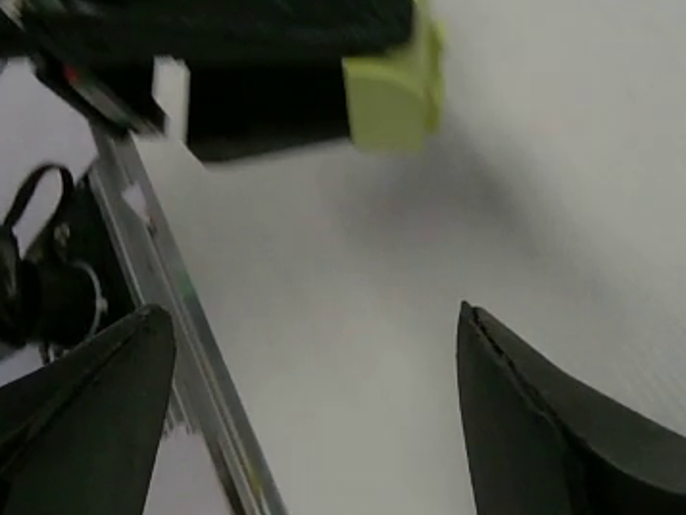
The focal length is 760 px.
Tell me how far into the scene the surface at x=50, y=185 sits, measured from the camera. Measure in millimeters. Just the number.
644
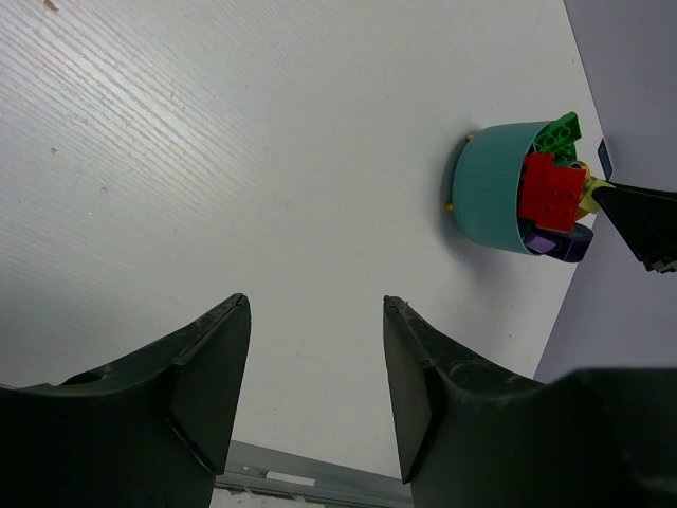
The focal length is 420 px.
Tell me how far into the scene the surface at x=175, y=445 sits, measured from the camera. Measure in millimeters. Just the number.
79
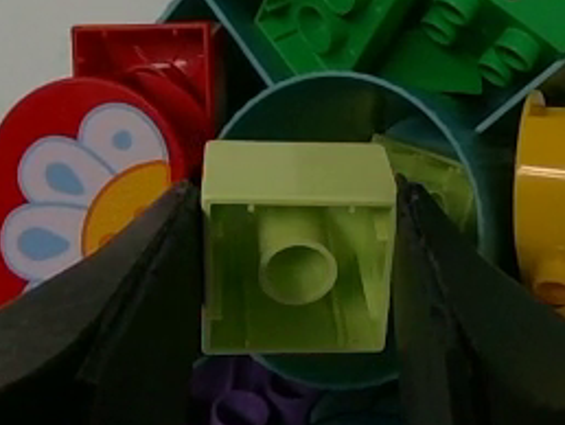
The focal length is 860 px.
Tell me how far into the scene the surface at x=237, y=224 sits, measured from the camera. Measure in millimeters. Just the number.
143
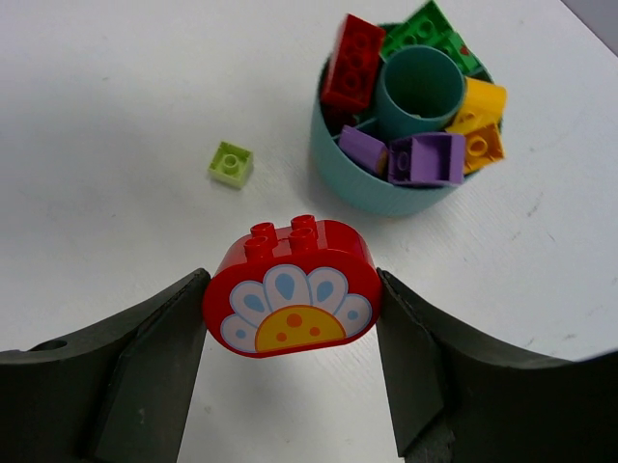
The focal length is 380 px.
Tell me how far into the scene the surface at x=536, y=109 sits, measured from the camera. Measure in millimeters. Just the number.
416
